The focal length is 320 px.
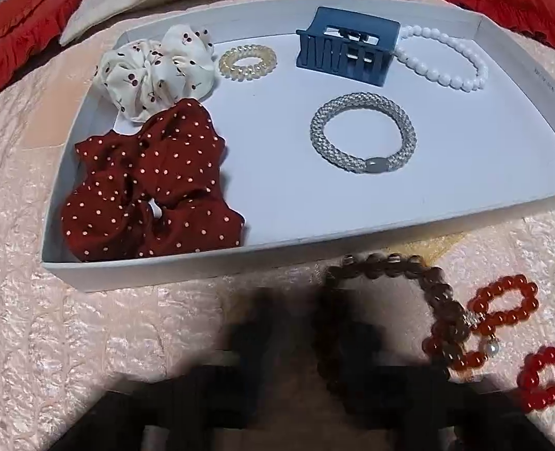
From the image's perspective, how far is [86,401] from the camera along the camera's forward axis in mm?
107

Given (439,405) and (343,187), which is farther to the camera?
(343,187)

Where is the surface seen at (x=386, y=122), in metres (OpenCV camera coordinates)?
(0.063, -0.061, 0.172)

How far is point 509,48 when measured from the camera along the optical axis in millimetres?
198

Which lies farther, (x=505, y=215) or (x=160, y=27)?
(x=160, y=27)

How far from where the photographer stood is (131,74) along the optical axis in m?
0.16

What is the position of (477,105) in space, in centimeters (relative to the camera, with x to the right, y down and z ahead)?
(14.1, -8.7, 18.3)

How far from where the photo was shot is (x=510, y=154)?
16.0cm

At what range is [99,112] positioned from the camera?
0.17 meters

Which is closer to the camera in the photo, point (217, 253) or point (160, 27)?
point (217, 253)

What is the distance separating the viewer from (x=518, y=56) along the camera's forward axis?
191 mm

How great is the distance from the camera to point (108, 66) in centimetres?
15.7

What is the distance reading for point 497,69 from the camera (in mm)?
213

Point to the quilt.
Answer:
(22,326)

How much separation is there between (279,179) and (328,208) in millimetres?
29

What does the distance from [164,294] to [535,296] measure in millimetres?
177

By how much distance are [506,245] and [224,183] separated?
0.15 meters

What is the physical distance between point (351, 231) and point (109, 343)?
11.4 centimetres
